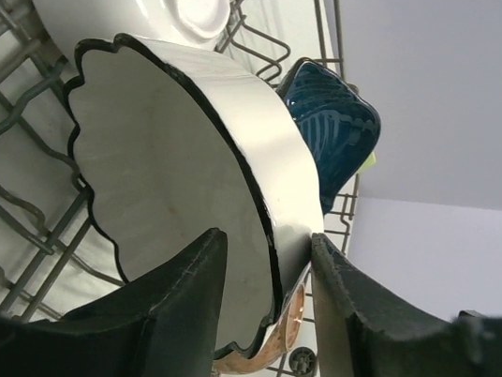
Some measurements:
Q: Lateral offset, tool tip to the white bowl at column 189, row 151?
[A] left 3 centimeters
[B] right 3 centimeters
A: A
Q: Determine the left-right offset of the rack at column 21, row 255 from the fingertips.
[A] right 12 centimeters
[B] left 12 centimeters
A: B
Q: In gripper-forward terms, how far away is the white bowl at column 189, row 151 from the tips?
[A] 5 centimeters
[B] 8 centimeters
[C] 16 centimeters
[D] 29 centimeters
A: A
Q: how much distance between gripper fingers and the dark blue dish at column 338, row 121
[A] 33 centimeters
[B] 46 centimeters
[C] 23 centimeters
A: C
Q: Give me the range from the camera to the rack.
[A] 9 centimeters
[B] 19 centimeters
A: B
